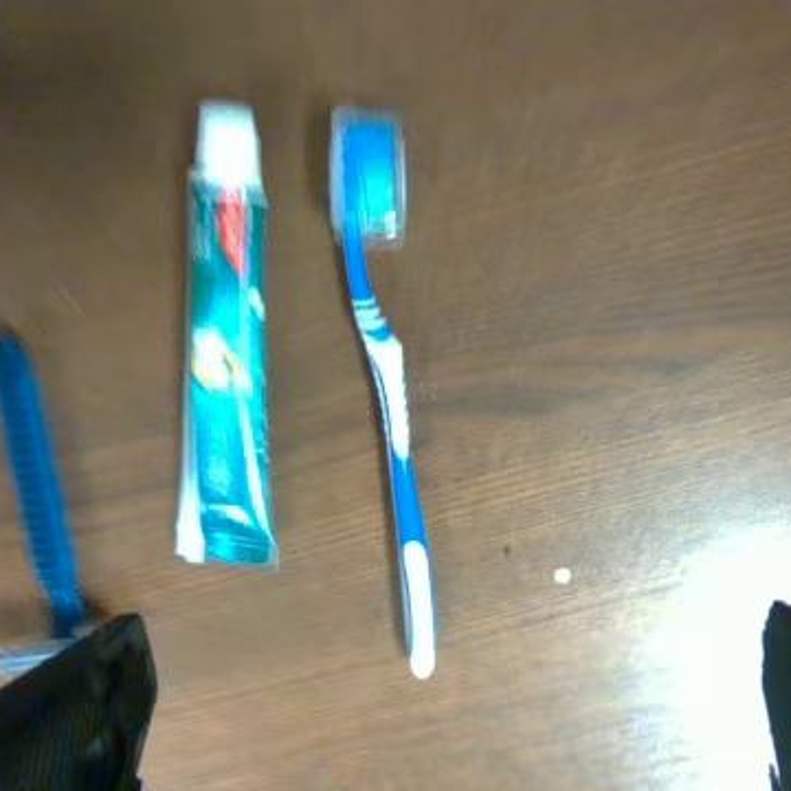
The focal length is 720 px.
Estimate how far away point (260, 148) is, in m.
0.237
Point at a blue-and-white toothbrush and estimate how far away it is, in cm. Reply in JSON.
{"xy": [365, 185], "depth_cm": 22.5}
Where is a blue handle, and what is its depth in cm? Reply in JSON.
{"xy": [5, 354], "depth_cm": 24.2}
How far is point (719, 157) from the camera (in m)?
0.238
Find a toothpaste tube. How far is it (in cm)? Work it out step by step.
Position in the image: (225, 471)
Edge pixels: (226, 104), (226, 561)
Span in the image = 561 - 104 = 457 px
Real span: about 14.9 cm
Distance = focal length * real span / span in the image = 720 * 14.9 / 457 = 23.5 cm
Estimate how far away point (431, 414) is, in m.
0.247
